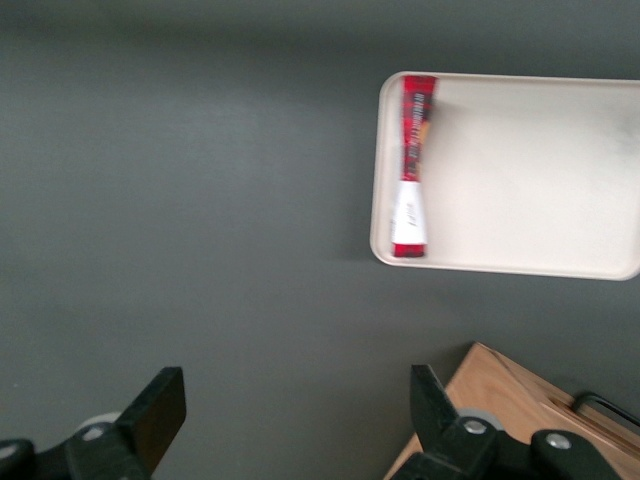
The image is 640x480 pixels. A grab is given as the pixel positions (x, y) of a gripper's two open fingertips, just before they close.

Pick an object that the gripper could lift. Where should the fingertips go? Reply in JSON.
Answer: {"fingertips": [[389, 170], [425, 171]]}

